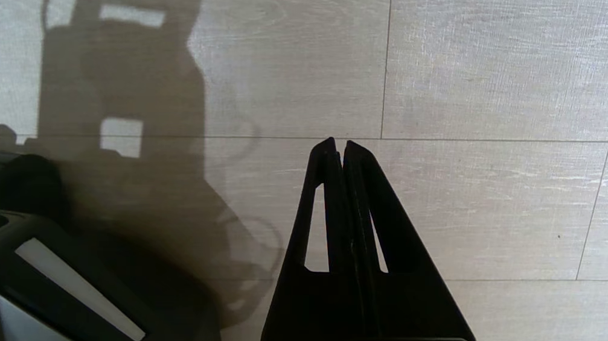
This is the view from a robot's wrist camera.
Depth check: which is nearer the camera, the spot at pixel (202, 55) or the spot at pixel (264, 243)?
the spot at pixel (202, 55)
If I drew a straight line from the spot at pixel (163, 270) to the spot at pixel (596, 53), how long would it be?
578 mm
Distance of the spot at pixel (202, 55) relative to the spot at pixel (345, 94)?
166 mm
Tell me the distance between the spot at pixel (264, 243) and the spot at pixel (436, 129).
258 mm
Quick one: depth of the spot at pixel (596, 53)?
426 mm
